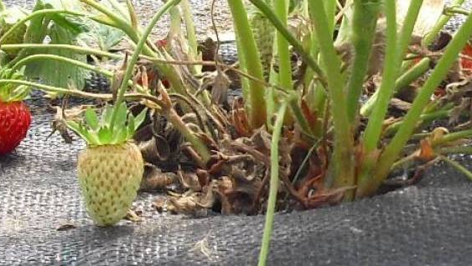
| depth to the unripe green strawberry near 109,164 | 68.3 centimeters |
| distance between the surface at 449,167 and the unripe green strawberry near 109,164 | 12.3 centimeters |
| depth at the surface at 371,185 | 73.1 centimeters |
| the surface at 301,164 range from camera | 74.2 centimeters |
